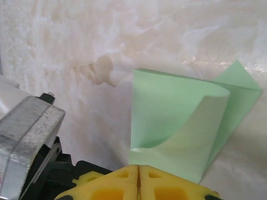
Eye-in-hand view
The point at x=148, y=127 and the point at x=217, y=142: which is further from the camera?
point at x=148, y=127
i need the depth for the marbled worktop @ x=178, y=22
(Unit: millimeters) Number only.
112
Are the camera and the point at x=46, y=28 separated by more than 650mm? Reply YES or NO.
NO
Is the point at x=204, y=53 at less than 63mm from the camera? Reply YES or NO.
NO
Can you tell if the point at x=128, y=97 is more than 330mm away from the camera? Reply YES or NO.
NO
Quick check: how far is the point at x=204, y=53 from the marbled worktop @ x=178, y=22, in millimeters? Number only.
25
